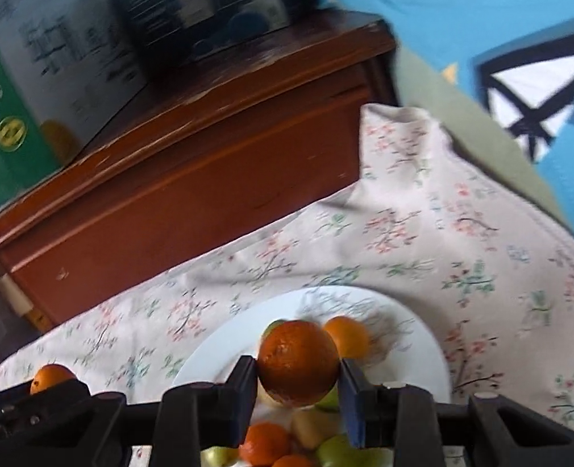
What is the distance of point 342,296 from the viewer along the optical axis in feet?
1.038

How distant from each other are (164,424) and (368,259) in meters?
0.298

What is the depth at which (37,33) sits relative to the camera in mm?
341

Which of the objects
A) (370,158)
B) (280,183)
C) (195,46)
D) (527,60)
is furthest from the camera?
(195,46)

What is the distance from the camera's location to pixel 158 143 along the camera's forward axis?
34.9 cm

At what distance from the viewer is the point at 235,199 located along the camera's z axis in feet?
1.348

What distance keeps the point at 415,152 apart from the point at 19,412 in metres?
0.328

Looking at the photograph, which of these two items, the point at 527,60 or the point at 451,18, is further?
the point at 451,18

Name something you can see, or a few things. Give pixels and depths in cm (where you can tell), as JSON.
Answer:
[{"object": "green fruit", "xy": [350, 457]}, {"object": "plate", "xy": [421, 346], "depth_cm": 25.4}]

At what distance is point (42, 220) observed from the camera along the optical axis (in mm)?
378

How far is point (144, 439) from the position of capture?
0.084m

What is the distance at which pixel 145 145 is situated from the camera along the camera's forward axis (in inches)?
13.70

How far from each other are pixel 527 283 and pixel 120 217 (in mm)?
357

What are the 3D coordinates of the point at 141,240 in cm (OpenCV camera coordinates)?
(-14.9, 0.6, 41.6)

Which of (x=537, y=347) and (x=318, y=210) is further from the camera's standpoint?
(x=318, y=210)

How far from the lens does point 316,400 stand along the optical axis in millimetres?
130

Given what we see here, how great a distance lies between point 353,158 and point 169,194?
18.1 centimetres

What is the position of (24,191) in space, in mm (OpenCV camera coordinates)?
(-253, -45, 352)
